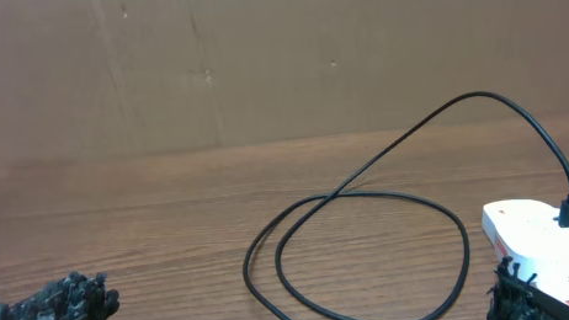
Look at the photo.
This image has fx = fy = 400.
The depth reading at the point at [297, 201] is 47.0 centimetres.
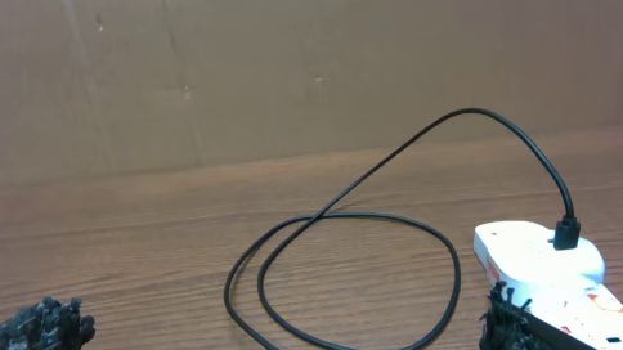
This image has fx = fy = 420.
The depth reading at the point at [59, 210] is 56.0 centimetres.
